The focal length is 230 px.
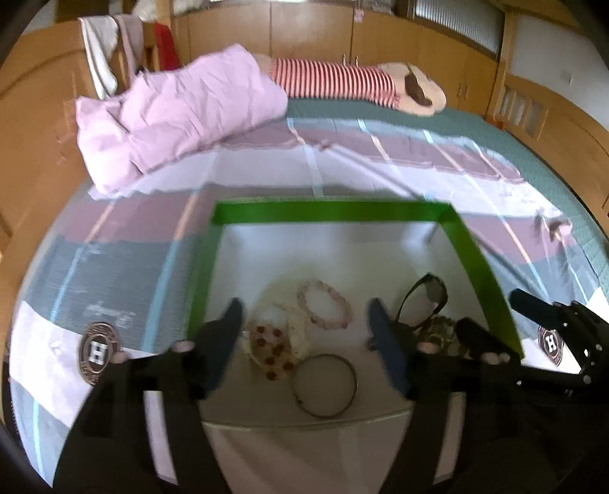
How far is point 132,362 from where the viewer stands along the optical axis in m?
0.062

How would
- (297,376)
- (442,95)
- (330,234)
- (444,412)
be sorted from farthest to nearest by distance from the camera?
1. (442,95)
2. (330,234)
3. (297,376)
4. (444,412)

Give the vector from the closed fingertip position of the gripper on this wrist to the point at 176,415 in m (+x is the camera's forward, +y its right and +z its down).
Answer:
(-0.087, -0.035, 0.013)

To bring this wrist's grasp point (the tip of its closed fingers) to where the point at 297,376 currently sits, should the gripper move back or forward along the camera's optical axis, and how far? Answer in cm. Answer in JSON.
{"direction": "forward", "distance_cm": 5.2}

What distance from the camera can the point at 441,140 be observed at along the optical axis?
0.560 meters

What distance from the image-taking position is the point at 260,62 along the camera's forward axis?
691 millimetres

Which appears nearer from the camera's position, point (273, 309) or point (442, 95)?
point (273, 309)

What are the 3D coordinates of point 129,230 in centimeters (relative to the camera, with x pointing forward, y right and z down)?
(29.2, -27.4, -1.7)

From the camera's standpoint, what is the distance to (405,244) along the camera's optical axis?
0.927 feet

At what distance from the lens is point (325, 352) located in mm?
198

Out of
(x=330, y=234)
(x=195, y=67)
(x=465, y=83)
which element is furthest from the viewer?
(x=465, y=83)

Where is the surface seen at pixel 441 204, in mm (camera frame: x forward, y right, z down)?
(245, 165, -45)

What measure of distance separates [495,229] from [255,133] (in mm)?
555

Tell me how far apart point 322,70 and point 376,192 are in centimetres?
70.8

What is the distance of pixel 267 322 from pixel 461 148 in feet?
2.316

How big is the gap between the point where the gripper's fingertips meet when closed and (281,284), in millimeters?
120

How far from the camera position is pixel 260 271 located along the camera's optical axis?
10.15 inches

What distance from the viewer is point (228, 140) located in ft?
1.612

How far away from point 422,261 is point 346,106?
2.231ft

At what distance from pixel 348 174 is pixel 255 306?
283 millimetres

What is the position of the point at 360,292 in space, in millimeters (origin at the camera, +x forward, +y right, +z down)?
(243, 60, 55)

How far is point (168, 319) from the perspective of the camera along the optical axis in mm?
210

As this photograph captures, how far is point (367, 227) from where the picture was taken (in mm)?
261

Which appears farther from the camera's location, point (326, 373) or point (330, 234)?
point (330, 234)

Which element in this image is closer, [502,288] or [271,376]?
[271,376]

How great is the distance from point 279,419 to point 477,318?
218mm

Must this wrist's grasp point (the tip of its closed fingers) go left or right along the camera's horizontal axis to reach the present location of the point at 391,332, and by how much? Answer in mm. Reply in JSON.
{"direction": "right", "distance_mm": 36}
